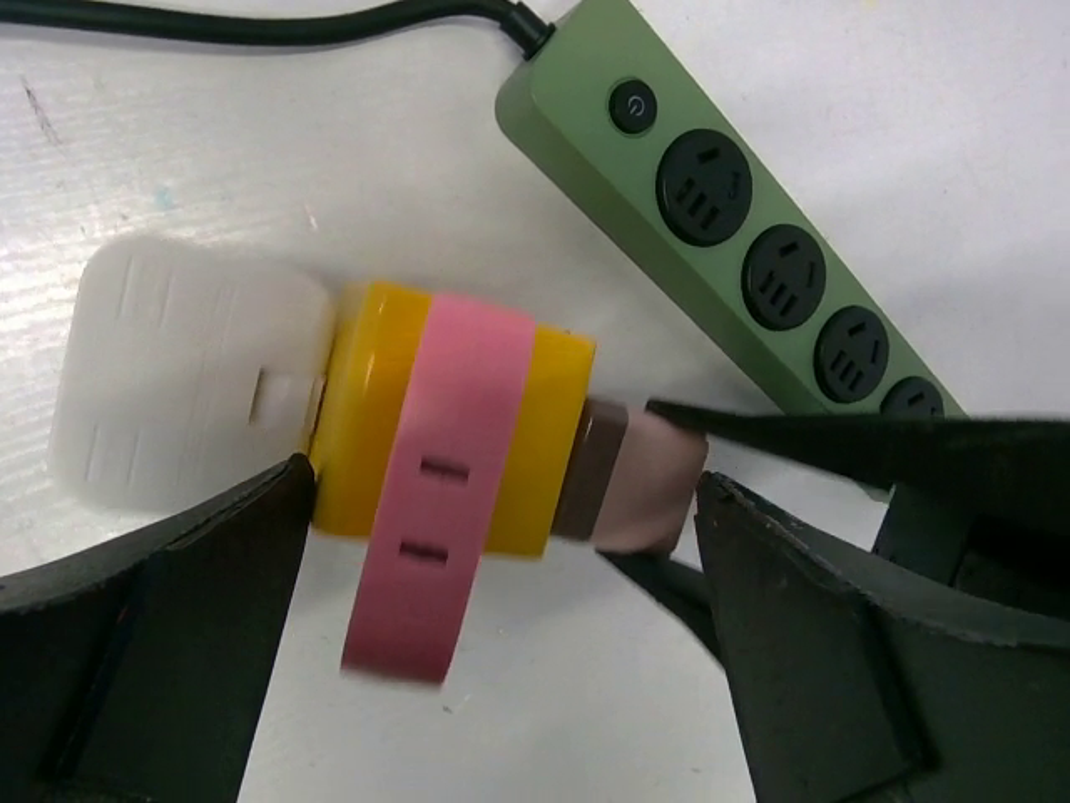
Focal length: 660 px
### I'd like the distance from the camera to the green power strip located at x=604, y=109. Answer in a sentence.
From where the picture was taken, the green power strip located at x=604, y=109 is about 19.5 centimetres away.

